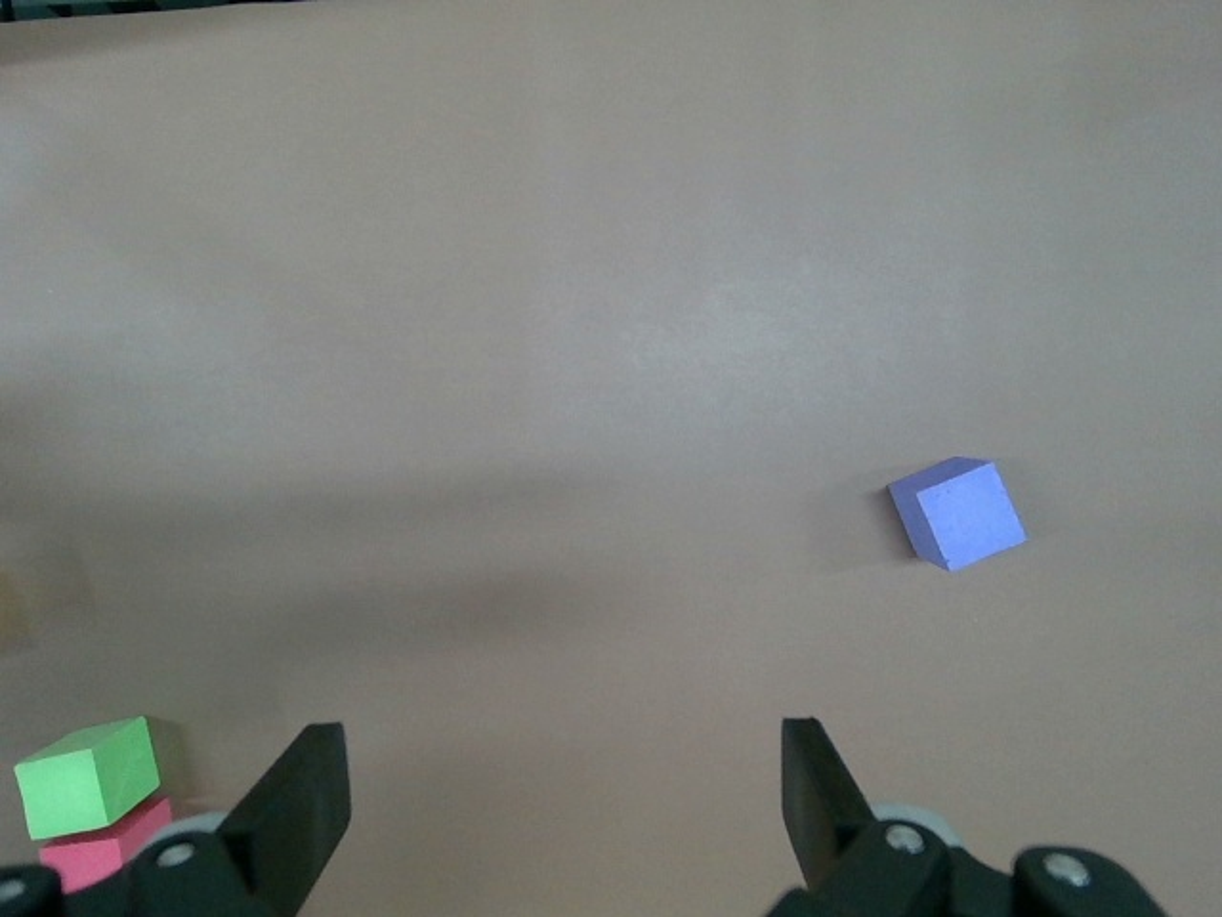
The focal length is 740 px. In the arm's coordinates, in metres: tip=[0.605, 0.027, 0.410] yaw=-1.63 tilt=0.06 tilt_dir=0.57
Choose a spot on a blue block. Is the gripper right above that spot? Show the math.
Blue block: pixel (957, 511)
Spot straight below the gripper: (616, 504)
Offset right in the picture ≈ 0.236 m
Offset up in the picture ≈ 0.000 m
Picture right, in the arm's axes = (cos(yaw), sin(yaw)) = (cos(-1.63), sin(-1.63)) = (-0.059, -0.998)
Picture up, in the arm's axes = (-sin(yaw), cos(yaw)) = (0.998, -0.059)
Move = offset right * picture right + offset up * picture up = 0.236 * (-0.059, -0.998) + 0.000 * (0.998, -0.059) = (-0.014, -0.236) m
Goal = tip + move = (0.605, 0.027) + (-0.014, -0.236) = (0.591, -0.209) m
Distance to move = sqrt((-0.014)^2 + (-0.236)^2) = 0.236 m
Lined up (within 0.02 m)? 0.236 >= 0.02, so no
